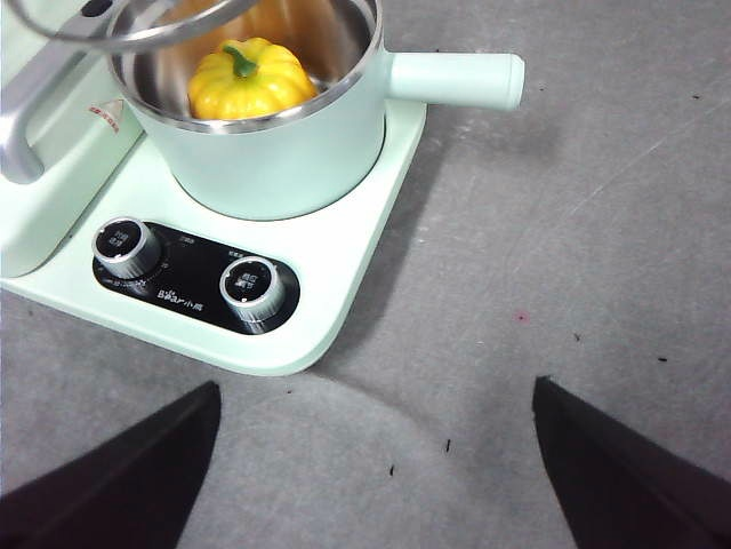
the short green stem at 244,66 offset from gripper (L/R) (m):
0.08 to the left
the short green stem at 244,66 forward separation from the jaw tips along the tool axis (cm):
24
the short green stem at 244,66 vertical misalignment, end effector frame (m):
0.07 up
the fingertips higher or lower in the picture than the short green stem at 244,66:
lower
